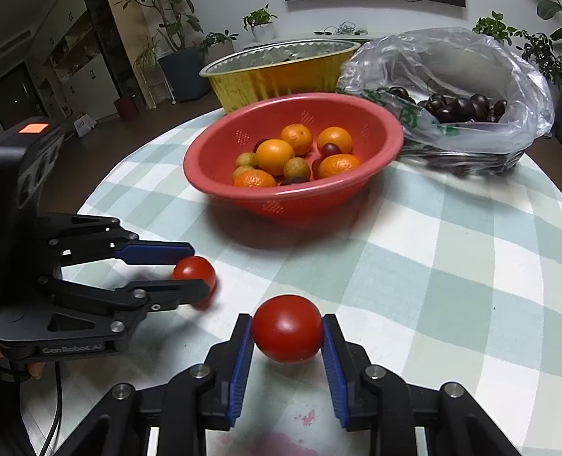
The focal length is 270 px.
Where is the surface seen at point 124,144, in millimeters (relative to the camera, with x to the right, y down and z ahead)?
(-1331, -748, 1923)

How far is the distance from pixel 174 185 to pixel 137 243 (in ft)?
0.497

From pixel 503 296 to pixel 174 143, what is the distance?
1.530ft

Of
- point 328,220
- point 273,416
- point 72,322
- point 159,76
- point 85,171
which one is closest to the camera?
point 72,322

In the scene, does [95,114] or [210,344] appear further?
[95,114]

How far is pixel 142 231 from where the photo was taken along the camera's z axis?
10.22 inches

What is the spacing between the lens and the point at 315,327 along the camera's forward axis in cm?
10.5

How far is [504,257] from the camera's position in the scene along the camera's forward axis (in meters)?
0.158

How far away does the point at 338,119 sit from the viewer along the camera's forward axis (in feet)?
0.900

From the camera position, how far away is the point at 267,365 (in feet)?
0.475

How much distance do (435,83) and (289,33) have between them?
201.2cm

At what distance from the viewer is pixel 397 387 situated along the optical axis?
2.43 inches

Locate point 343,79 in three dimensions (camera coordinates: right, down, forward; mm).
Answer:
(70, -173, 267)

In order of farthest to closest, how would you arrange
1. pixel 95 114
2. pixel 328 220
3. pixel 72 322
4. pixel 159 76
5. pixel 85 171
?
pixel 95 114 → pixel 159 76 → pixel 85 171 → pixel 328 220 → pixel 72 322

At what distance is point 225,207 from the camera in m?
0.255

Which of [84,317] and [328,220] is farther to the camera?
[328,220]

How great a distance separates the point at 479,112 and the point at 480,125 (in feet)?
0.374

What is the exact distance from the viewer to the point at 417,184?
0.228m

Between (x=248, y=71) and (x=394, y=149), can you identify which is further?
(x=248, y=71)

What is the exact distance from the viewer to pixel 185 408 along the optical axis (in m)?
0.055

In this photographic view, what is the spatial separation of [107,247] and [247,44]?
2.273 metres

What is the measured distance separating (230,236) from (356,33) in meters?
1.942

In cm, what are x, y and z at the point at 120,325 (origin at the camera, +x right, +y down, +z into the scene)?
(-8.0, 4.6, 10.8)
